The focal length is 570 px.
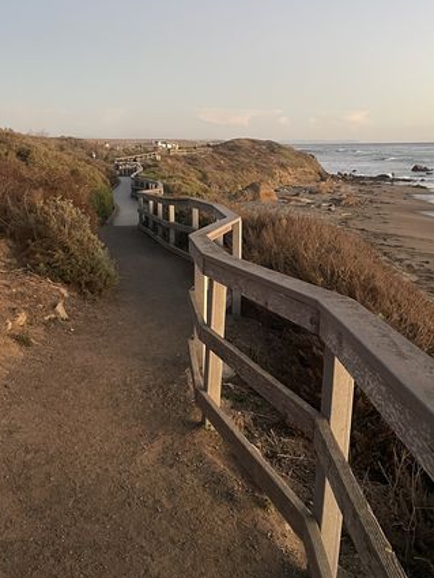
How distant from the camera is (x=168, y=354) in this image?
5.67 meters

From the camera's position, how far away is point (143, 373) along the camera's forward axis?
5.12 metres

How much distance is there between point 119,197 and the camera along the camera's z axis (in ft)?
73.7

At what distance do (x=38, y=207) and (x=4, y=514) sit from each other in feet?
19.4

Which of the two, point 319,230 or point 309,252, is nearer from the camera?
point 309,252

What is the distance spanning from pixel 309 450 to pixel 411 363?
2.76m

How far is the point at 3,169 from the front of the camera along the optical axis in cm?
1130

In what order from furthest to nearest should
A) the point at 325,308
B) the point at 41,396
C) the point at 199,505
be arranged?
the point at 41,396 > the point at 199,505 > the point at 325,308

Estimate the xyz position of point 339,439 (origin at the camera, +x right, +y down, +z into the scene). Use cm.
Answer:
(46, 56, 210)

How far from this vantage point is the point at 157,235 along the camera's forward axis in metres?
12.5

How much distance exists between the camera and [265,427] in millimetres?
4263

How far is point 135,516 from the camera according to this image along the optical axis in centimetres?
302

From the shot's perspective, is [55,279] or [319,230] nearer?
[55,279]

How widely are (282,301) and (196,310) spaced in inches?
68.4

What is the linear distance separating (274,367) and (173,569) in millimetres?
2653

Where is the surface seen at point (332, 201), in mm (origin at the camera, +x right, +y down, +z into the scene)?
(6222, -4682, 30346)

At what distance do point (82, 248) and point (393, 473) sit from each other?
541 centimetres

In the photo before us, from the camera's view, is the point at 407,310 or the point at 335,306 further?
the point at 407,310

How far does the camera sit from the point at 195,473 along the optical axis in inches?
134

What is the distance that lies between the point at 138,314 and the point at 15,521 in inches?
167

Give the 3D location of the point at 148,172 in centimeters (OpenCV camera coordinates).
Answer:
(-368, -637, 3126)

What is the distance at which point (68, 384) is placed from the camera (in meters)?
4.88

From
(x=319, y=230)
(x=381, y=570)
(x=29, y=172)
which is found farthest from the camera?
(x=29, y=172)
